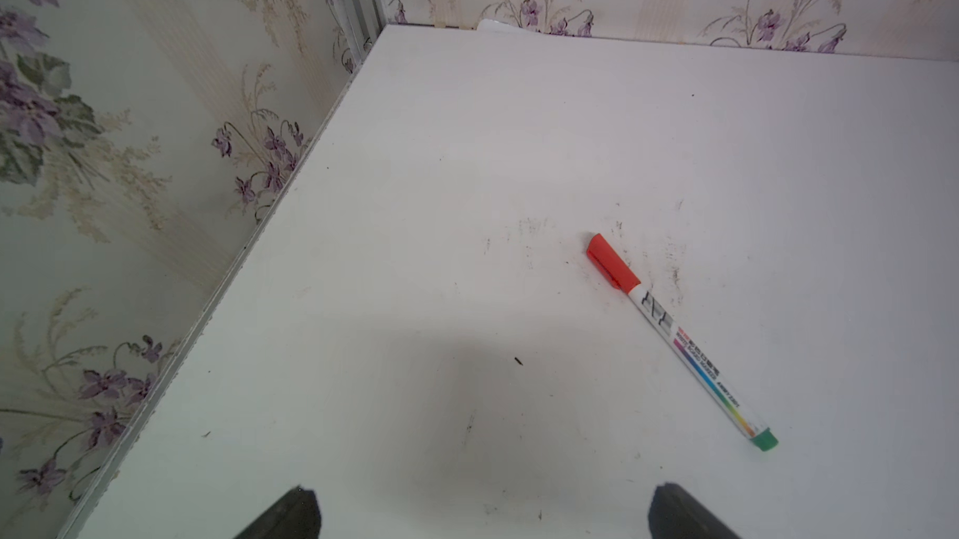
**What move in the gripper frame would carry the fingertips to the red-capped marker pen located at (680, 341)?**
111 millimeters to the right, 21 millimeters down, 108 millimeters forward

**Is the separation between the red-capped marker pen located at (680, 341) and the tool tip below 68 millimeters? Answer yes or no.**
no

